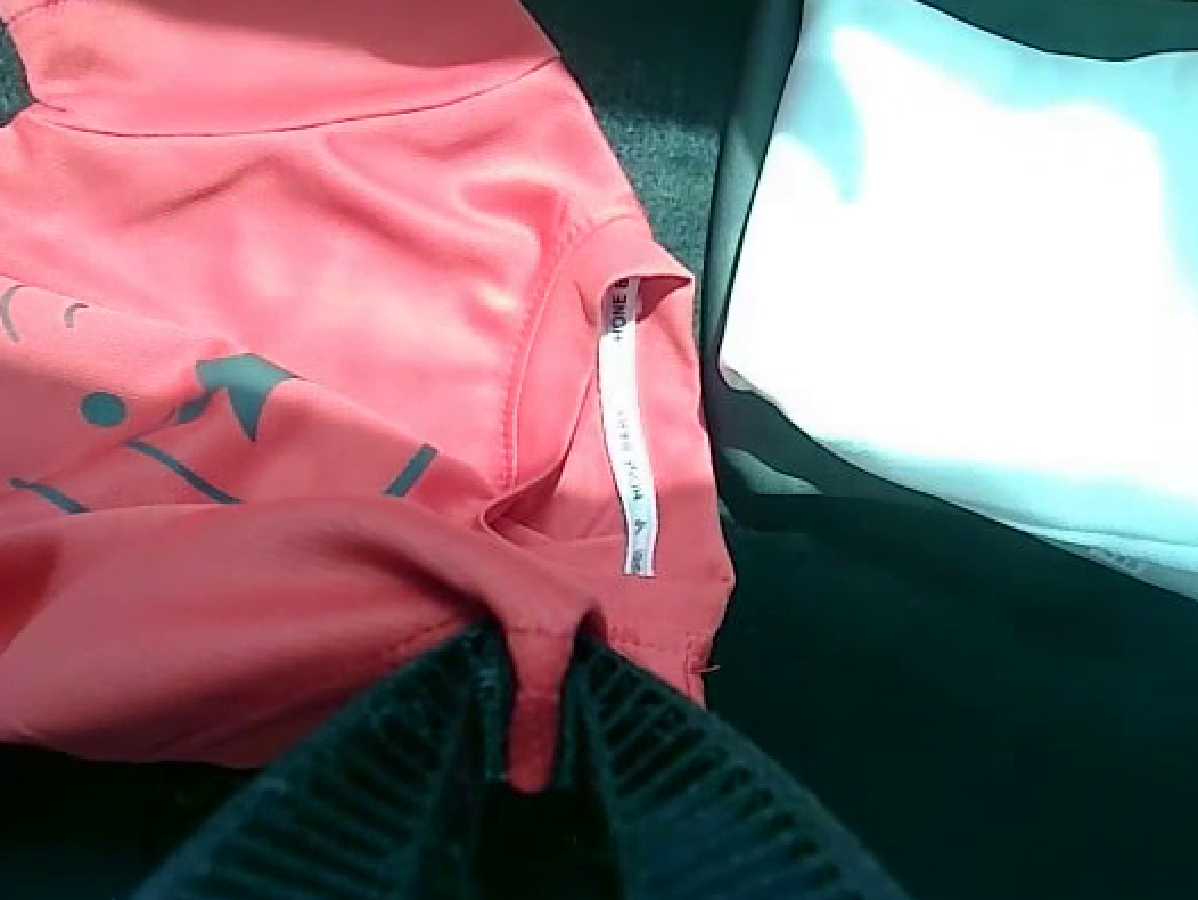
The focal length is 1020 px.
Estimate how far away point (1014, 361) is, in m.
0.267
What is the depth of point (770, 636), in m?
0.286
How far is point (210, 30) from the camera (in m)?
0.254
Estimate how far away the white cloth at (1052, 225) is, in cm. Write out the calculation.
True span ≈ 13.1 cm
Edge pixels: (1004, 522), (1080, 57)
Apparent span = √((1080 - 1004)² + (522 - 57)²) = 471 px
Depth = focal length · true span / apparent span = 1020 · 13.1 / 471 = 28.4 cm
